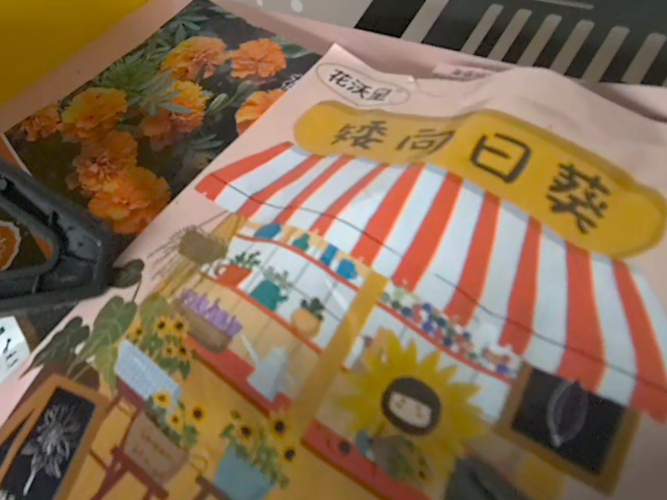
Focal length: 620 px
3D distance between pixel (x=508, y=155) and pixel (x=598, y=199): 21 millimetres
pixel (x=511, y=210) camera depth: 161 millimetres
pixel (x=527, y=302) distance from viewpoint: 148 millimetres
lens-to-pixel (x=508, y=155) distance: 171 millimetres
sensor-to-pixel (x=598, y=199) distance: 161 millimetres
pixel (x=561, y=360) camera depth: 142 millimetres
